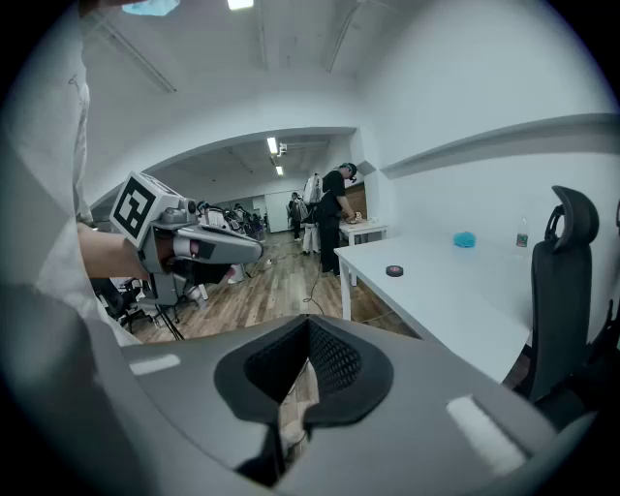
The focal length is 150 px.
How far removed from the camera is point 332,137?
319.3 centimetres

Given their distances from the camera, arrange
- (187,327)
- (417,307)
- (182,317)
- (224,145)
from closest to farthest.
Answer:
(417,307)
(187,327)
(182,317)
(224,145)

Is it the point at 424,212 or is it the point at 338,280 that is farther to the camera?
the point at 338,280

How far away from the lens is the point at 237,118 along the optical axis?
1.438 metres

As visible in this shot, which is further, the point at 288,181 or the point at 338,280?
the point at 288,181

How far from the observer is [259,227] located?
5.535 metres

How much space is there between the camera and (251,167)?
206.72 inches

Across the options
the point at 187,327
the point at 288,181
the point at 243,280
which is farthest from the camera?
the point at 288,181

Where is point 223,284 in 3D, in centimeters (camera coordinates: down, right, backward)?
(71.4, -151.9, -230.5)

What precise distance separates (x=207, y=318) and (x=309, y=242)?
241.2cm

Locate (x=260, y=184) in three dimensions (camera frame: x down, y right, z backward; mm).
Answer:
(-2364, -1986, -5451)

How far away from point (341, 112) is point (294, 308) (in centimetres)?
261.5

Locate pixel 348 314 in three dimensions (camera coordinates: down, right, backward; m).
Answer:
(0.580, 0.314, -1.112)

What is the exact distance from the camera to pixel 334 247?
81.82 inches

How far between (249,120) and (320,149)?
11.178ft

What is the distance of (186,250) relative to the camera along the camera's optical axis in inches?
5.45

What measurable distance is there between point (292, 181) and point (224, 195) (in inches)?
112.00

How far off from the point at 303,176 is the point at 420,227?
501.6cm

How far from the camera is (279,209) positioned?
5.626 metres

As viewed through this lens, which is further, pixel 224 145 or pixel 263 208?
pixel 263 208

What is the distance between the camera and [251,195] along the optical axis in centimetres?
550.2

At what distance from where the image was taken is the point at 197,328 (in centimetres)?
123.2

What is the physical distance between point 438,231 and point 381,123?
1.467 meters
